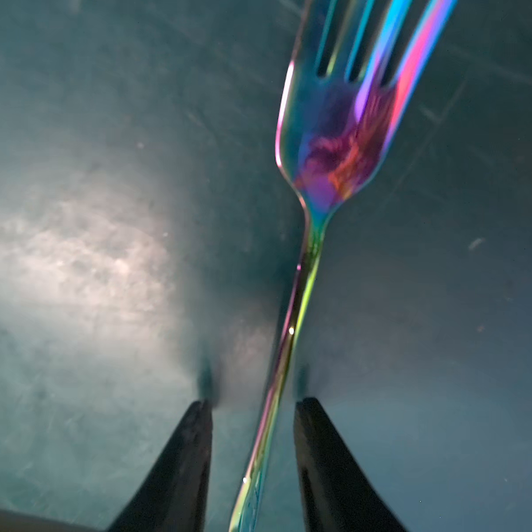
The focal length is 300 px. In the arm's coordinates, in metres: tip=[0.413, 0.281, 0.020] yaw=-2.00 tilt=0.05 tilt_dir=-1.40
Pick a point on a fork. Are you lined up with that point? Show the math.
Fork: pixel (341, 115)
Spot straight below the gripper: (260, 409)
Error right in the picture: about 0.016 m
Error up in the picture: about 0.084 m
Picture right, in the arm's axes = (cos(yaw), sin(yaw)) = (cos(-2.00), sin(-2.00)) = (-0.416, -0.909)
Picture up, in the arm's axes = (-sin(yaw), cos(yaw)) = (0.909, -0.416)
Move = error right * picture right + error up * picture up = 0.016 * (-0.416, -0.909) + 0.084 * (0.909, -0.416) = (0.070, -0.049) m
Target = tip + move = (0.413, 0.281) + (0.070, -0.049) = (0.483, 0.232) m
Distance to move = sqrt(0.070^2 + (-0.049)^2) = 0.085 m
Lined up (within 0.02 m)? 0.085 >= 0.02, so no
